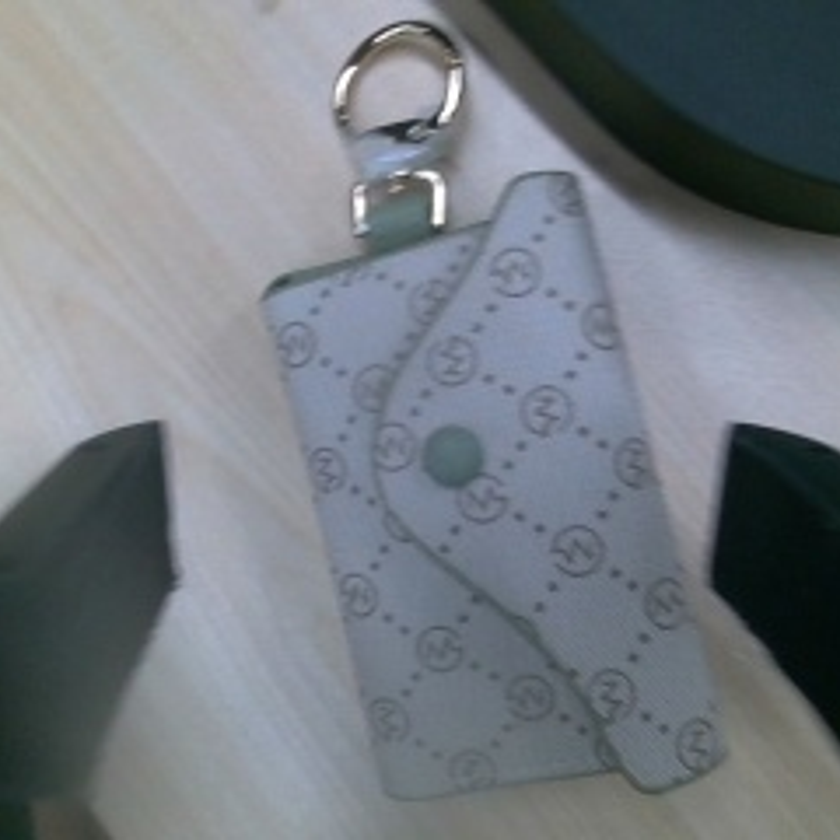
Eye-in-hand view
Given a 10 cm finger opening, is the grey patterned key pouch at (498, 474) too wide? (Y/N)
N
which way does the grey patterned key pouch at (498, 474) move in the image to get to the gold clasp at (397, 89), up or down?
Up
